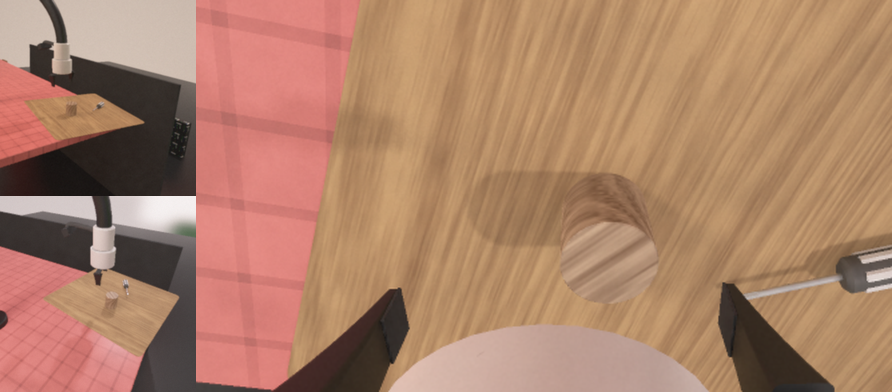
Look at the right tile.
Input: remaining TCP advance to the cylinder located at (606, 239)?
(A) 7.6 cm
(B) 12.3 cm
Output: A
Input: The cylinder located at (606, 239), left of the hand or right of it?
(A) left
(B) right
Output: B
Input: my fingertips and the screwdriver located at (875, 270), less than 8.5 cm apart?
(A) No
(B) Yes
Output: A
